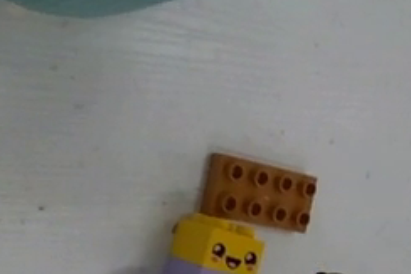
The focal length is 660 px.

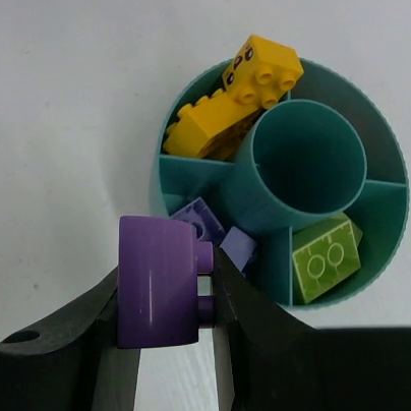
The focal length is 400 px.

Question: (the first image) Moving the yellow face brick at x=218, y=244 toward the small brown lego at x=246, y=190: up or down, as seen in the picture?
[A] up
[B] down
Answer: A

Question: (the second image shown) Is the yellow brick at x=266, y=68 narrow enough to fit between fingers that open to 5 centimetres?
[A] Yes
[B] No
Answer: A

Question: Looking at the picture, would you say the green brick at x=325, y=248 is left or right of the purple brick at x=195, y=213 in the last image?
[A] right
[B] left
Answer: A

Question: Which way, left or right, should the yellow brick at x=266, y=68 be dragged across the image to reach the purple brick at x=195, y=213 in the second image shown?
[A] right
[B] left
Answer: B

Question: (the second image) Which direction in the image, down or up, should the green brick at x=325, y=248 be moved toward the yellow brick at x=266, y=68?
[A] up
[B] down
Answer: A

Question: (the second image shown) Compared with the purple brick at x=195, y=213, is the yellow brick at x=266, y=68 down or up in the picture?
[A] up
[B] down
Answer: A

